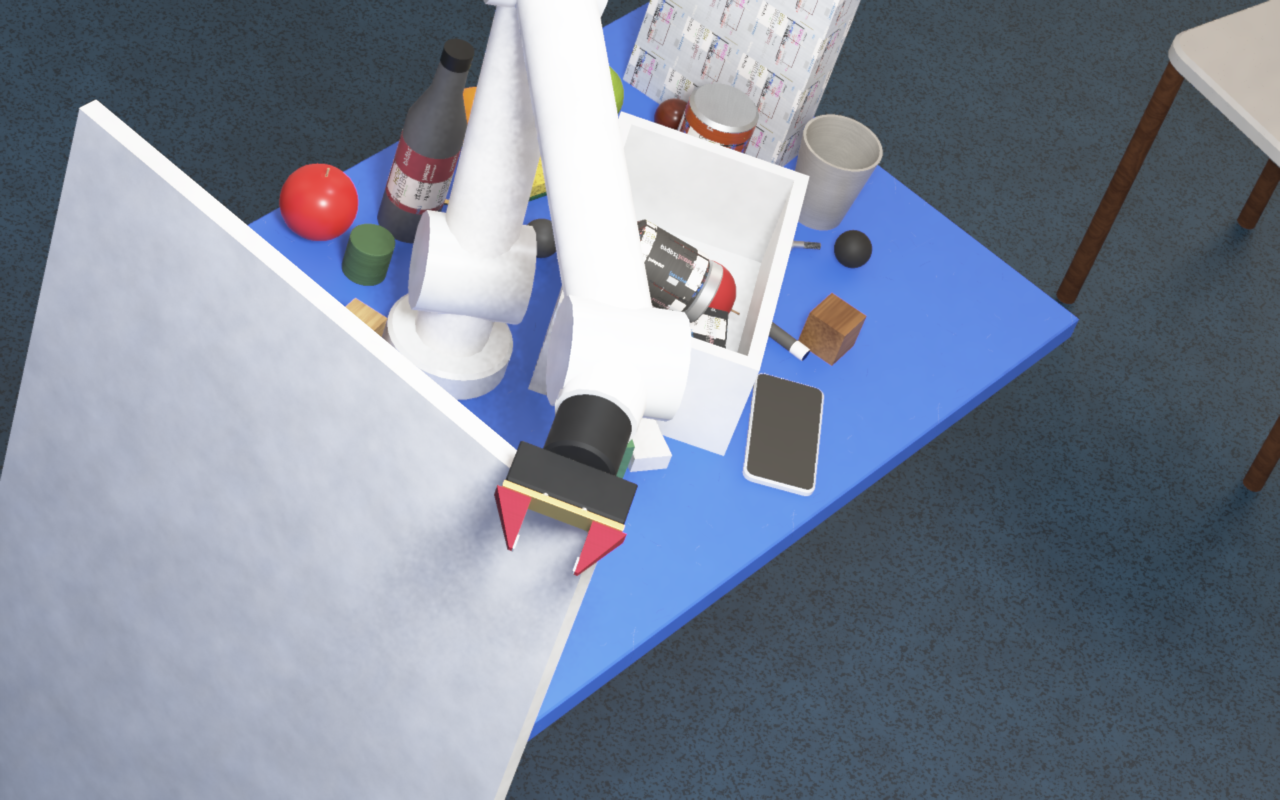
Which sits further from the lens, point (586,141) or the cup at (834,168)?
cup at (834,168)
How much more distant than the jar at (677,272) is point (1251,45), in cm? Leave out the unit.
125
The bottle at (428,146): more than 100cm from the lens or not? True or false?
true
The block at (649,448) — depth, in cm? Leave out the unit.
345
Quick one: depth of point (720,373), in cm? Leave out the unit.
343
how far away is point (837,53) from the camera in this shot
[cm] Leave out the unit.
375
